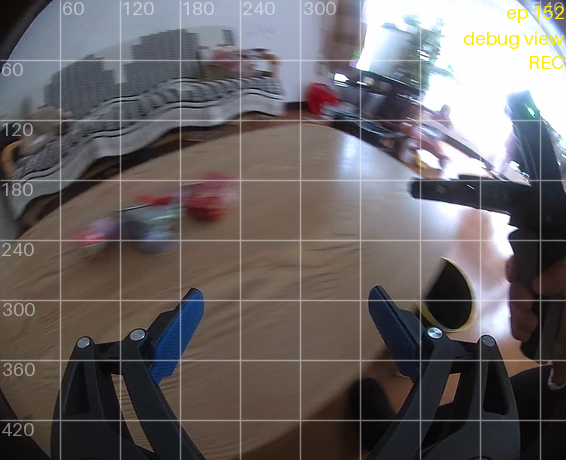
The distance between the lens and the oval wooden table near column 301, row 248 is 11 inches.
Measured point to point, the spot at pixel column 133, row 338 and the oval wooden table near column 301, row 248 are 9 inches apart.
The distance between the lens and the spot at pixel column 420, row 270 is 11 inches.
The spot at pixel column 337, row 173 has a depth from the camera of 16 inches.
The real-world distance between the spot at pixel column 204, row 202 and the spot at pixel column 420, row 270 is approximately 13 inches.
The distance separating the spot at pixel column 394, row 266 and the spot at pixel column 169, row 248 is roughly 12 inches.
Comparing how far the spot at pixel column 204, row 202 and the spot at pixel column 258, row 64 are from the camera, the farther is the spot at pixel column 258, row 64.
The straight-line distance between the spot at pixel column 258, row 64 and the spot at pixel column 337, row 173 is 48 inches.
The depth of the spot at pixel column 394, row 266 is 11 inches.
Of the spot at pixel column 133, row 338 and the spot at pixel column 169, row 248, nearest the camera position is the spot at pixel column 133, row 338.
